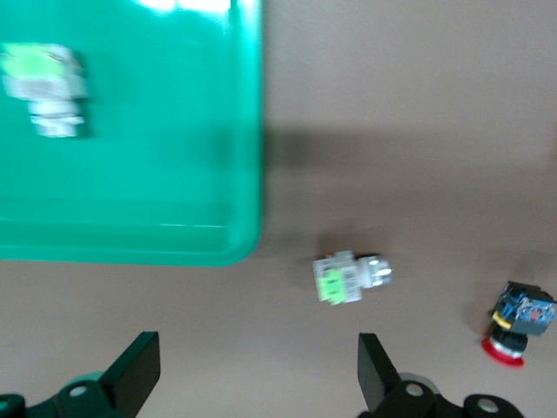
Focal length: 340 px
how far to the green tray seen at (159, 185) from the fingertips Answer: 18.1 centimeters
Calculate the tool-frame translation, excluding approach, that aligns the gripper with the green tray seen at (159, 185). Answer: left 9.5 centimeters and up 7.5 centimeters
